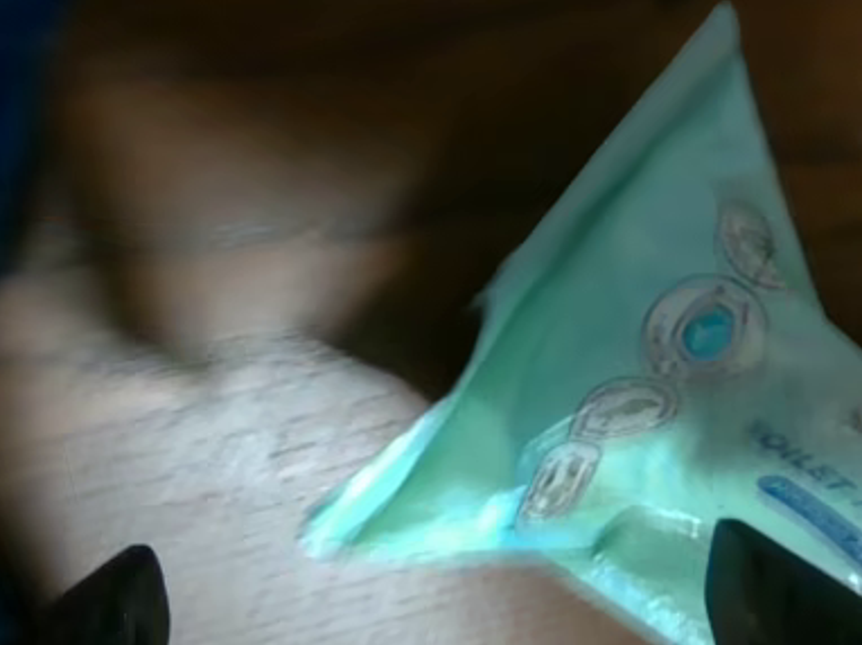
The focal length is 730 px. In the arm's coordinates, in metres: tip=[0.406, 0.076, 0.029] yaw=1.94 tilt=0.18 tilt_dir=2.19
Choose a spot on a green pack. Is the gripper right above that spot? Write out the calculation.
Green pack: at (666, 404)
Spot straight below the gripper: (377, 437)
Error right in the picture ≈ 0.047 m
Error up in the picture ≈ 0.010 m
Picture right, in the arm's axes = (cos(yaw), sin(yaw)) = (cos(1.94), sin(1.94)) = (-0.361, 0.933)
Picture up, in the arm's axes = (-sin(yaw), cos(yaw)) = (-0.933, -0.361)
Move = error right × picture right + error up × picture up = 0.047 × (-0.361, 0.933) + 0.010 × (-0.933, -0.361) = (-0.026, 0.040) m
Goal = tip + move = (0.406, 0.076) + (-0.026, 0.040) = (0.380, 0.116) m
Distance to move = √((-0.026)² + 0.040²) = 0.048 m
Lined up (within 0.02 m)? 0.048 ≥ 0.02, so no
